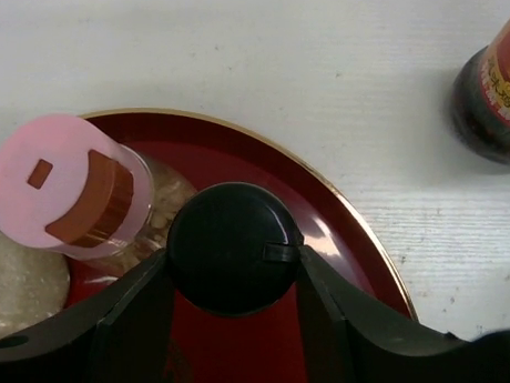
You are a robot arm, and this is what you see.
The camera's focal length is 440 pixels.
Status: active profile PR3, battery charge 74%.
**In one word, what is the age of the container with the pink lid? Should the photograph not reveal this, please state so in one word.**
Unknown

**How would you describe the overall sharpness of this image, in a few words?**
Somewhat soft and grainy

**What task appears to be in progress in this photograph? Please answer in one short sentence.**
A gripper appears to be grasping a round black-topped object above a red tray or plate.

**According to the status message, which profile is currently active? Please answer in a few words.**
Profile PR3

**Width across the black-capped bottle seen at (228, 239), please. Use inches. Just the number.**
1.6

